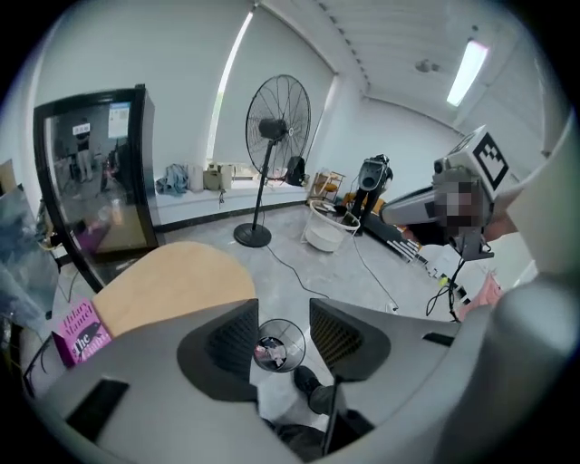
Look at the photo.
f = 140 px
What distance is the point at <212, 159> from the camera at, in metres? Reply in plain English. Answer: Close to 1.27m.
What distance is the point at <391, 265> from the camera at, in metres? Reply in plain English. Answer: Close to 1.81m.
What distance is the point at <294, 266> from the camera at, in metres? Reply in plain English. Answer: Close to 1.29m.
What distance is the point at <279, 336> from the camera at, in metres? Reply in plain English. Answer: Close to 0.72m.
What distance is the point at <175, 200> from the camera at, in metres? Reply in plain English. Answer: Close to 1.03m.
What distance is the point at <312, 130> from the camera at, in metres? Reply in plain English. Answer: Close to 2.05m.
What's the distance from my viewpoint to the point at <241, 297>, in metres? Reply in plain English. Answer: It's roughly 0.44m from the lens.
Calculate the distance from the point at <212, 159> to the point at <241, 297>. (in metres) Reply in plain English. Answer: Straight line: 1.48m.
